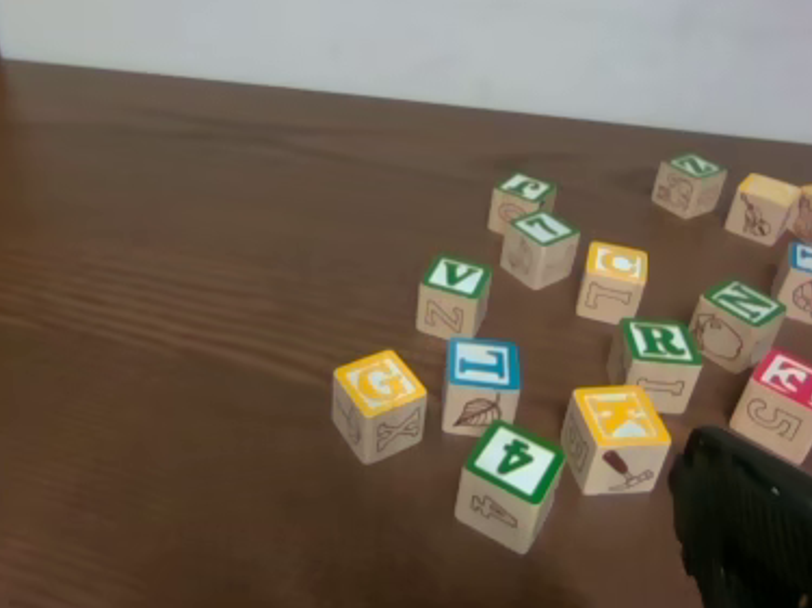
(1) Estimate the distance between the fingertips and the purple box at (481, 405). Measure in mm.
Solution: I don't see a purple box.
